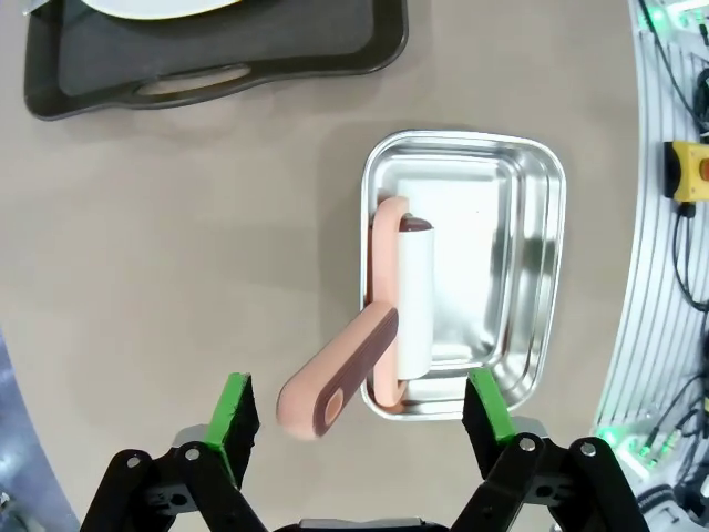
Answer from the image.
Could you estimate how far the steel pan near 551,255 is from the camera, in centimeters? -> about 24.2 cm
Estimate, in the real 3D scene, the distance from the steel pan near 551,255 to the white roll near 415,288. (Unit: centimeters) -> about 9.3 cm
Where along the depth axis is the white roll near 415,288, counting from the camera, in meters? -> about 0.244 m
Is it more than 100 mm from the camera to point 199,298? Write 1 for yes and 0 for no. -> 1
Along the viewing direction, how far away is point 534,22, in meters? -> about 0.245 m
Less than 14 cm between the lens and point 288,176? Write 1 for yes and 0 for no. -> 0
